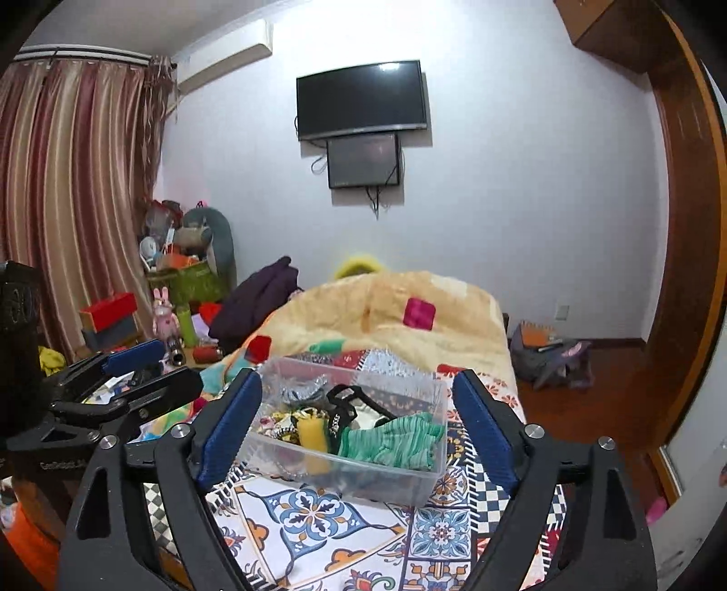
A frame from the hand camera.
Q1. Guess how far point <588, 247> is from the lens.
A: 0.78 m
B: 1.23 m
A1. B

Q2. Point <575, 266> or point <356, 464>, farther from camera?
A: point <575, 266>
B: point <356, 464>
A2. A

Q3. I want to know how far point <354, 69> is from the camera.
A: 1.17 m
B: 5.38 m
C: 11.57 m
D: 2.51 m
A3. A

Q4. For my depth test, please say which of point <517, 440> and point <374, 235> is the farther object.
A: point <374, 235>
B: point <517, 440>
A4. A

